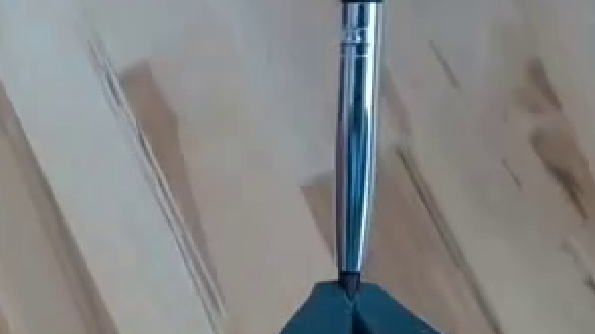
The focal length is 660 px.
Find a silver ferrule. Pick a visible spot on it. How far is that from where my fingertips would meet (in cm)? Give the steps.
Where the fingertips would meet: pixel (358, 307), depth ≈ 10.9 cm
Silver ferrule: pixel (365, 15), depth ≈ 9.8 cm
Ahead = object depth - fingertip depth = 9.8 - 10.9 = -1.1 cm
Right of the fingertips ≈ 0.0 cm
Down from the fingertips ≈ -4.5 cm
Distance = √(ahead² + right² + down²) = √((-1.1)² + 0.0² + (-4.5)²) = 4.6 cm
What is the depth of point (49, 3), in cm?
24.2
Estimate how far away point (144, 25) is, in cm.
23.5
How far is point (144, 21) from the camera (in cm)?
23.4
